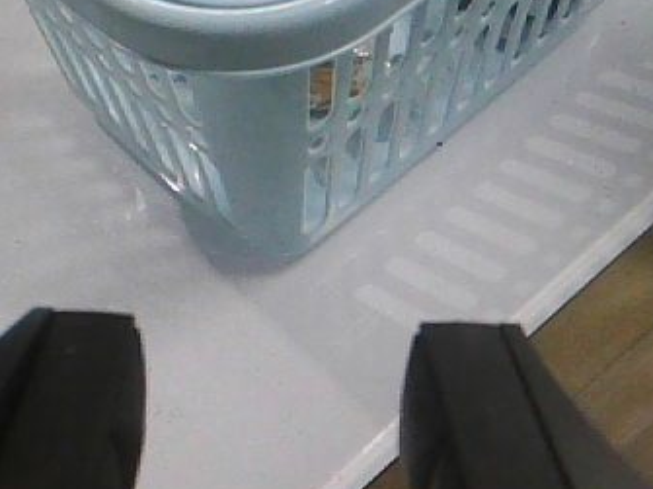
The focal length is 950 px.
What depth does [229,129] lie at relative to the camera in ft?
1.065

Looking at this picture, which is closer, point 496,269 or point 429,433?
point 429,433

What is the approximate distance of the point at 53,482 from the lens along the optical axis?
0.278 ft

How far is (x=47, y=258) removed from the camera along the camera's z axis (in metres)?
0.434

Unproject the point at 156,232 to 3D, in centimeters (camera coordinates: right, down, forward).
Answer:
(-7.8, -0.5, 43.9)

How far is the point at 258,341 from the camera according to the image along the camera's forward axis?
1.342 feet

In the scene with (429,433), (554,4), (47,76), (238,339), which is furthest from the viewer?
(47,76)

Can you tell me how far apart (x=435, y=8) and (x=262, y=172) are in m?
0.091

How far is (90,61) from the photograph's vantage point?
1.270 feet

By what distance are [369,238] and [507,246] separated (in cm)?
6.1

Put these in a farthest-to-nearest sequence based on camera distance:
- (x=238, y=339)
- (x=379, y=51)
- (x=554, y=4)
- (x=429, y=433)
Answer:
(x=554, y=4)
(x=238, y=339)
(x=379, y=51)
(x=429, y=433)

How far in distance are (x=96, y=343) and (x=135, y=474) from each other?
16 mm

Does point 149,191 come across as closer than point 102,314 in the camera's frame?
No

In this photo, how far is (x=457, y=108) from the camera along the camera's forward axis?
0.442m

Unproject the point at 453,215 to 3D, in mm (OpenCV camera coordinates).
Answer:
(58, -14, 439)

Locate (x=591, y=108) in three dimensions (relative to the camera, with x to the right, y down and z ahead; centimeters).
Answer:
(12.9, -6.7, 46.9)

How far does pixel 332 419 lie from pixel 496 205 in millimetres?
126

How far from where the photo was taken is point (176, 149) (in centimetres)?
38.8

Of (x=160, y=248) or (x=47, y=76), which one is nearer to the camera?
(x=160, y=248)

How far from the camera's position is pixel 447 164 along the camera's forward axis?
1.489ft

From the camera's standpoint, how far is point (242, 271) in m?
0.426

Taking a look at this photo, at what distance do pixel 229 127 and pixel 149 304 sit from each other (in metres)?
0.125

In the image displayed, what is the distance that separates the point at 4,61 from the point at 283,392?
0.797 ft
